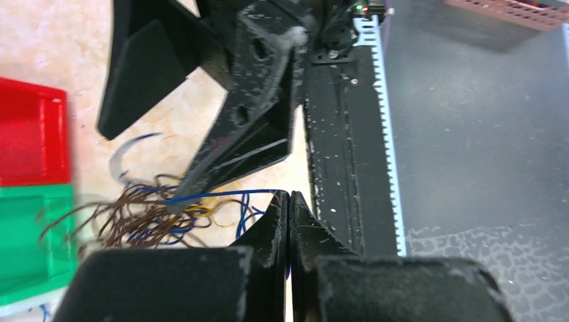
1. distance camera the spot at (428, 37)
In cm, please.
I'd estimate 46.9cm.
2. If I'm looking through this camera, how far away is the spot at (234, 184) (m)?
Roughly 0.412m.
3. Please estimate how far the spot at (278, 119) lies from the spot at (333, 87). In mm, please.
That's roughly 307mm.
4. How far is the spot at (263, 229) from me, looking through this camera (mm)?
It's 93mm away.
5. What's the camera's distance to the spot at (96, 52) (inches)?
Roughly 15.8in from the viewpoint.
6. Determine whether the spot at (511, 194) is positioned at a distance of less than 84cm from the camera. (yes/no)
yes
